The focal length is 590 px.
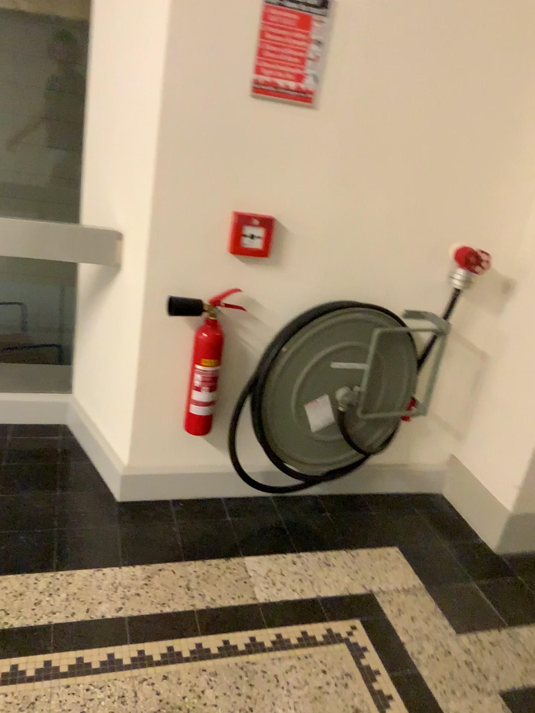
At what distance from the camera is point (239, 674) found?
1.60 metres

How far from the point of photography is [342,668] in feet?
5.46

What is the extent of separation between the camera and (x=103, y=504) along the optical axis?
214 centimetres

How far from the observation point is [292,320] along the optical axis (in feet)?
6.72

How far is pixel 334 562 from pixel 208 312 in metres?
0.98

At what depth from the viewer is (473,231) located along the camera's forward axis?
2199mm

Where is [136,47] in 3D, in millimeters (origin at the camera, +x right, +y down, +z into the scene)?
(-404, -940, 1809)

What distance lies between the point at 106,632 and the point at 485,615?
1.21 m

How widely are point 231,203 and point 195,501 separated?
3.65 feet

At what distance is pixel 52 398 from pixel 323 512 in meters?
1.28

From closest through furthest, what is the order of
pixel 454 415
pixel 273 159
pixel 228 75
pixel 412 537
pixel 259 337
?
pixel 228 75 → pixel 273 159 → pixel 259 337 → pixel 412 537 → pixel 454 415

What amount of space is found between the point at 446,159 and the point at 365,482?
4.35 feet

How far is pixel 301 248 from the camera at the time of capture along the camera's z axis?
2045mm

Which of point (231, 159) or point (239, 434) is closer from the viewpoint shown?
point (231, 159)

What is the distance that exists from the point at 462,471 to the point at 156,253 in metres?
1.52

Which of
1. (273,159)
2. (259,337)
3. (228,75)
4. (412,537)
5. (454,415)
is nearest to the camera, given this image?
(228,75)

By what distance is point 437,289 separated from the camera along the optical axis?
2.25m

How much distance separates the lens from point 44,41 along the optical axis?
2092 mm

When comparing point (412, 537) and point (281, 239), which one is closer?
point (281, 239)

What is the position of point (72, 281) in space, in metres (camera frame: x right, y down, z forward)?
(-0.81, -0.30, 2.44)

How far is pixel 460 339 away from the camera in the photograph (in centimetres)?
241

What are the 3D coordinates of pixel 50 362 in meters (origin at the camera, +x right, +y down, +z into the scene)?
(-1.01, 0.04, 2.74)
